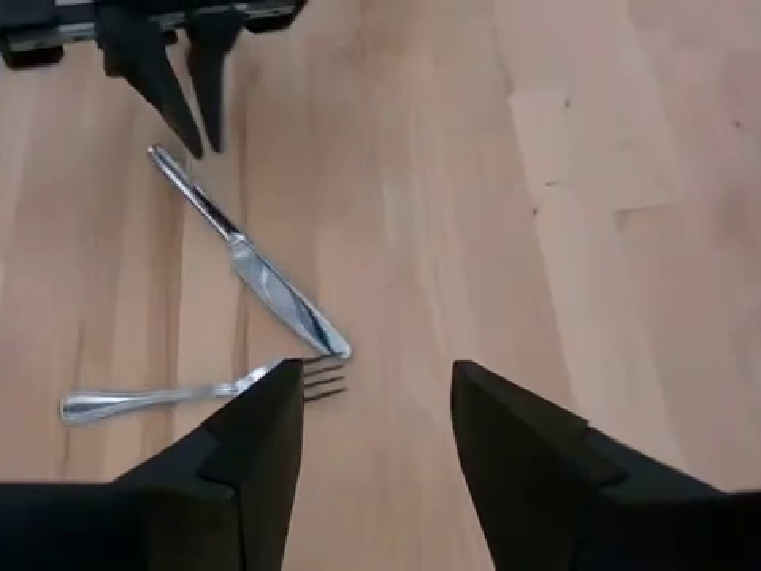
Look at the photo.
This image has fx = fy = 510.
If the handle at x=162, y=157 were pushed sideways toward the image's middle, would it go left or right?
right
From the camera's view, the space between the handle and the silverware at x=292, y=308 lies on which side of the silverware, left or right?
left
